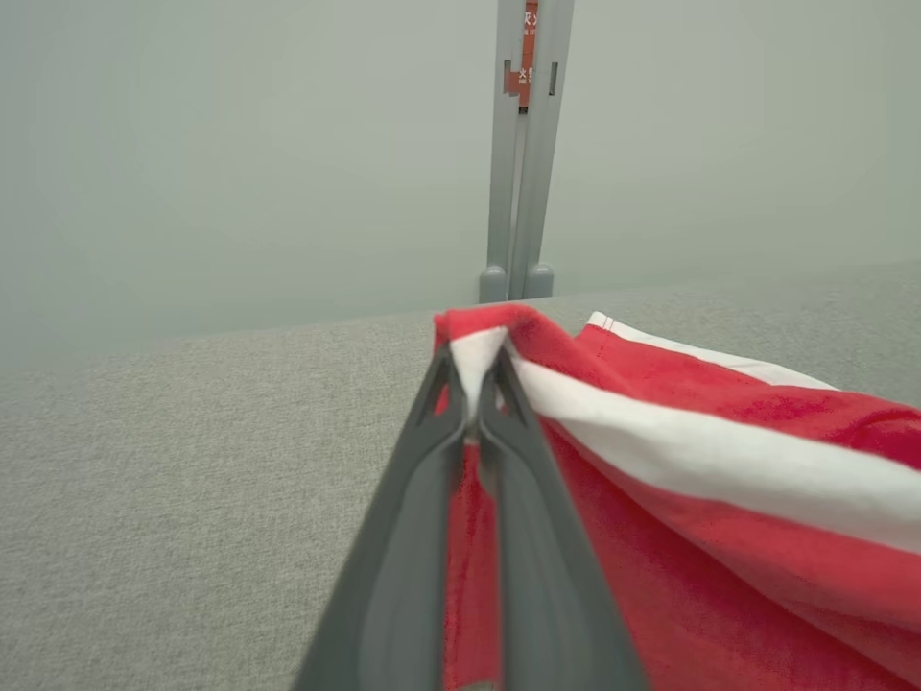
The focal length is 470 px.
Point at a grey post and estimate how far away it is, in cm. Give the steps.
Location: (519, 145)
Edge pixels: (491, 148), (554, 153)
Size in pixels = √((554 − 491)² + (153 − 148)²) = 63 px
Physical size ≈ 8.1 cm
Depth = focal length × physical size ÷ size in pixels = 470 × 8.1 ÷ 63 = 60.4 cm
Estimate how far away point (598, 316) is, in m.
0.35
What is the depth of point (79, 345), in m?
0.62
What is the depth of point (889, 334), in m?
0.34
